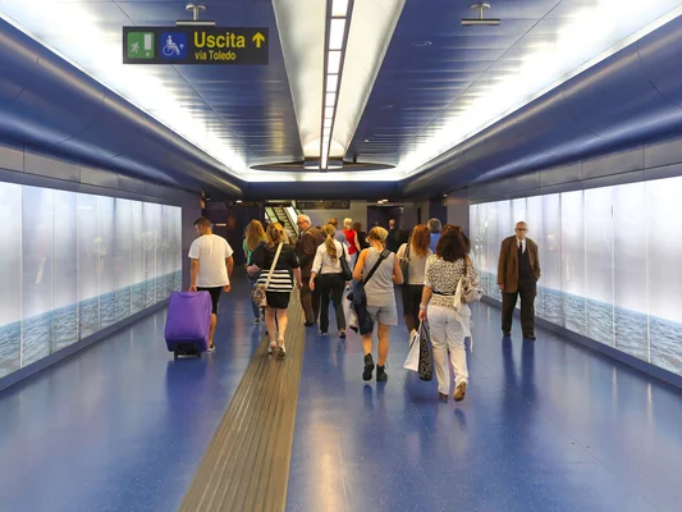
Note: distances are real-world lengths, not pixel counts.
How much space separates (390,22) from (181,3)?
205cm

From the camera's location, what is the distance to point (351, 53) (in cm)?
817

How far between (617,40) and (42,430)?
6540 mm

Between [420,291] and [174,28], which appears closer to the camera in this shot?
[174,28]

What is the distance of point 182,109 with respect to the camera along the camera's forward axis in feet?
34.2

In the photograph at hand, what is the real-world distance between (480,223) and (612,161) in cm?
817

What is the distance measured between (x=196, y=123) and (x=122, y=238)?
2.52 meters

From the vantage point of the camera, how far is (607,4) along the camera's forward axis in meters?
5.73

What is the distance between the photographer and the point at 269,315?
8742 mm

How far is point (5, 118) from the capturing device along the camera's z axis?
233 inches

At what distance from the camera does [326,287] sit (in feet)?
33.9

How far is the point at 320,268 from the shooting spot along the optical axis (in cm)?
1016

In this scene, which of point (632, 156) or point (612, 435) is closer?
point (612, 435)

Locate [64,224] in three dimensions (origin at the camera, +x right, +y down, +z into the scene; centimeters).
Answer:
(-382, -43, 926)

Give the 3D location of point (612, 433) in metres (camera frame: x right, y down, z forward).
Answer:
(2.22, 1.45, 5.51)

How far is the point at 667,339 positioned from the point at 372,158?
1331 cm

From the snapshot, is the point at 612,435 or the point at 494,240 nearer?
the point at 612,435

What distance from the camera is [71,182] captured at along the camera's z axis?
9171mm

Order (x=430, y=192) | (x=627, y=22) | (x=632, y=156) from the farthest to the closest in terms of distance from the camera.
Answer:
(x=430, y=192)
(x=632, y=156)
(x=627, y=22)

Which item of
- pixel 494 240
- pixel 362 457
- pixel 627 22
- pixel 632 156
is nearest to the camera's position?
pixel 362 457

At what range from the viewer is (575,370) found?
314 inches

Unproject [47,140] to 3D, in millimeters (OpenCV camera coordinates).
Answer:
(-3204, -1266, 7312)

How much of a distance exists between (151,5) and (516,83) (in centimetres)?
520
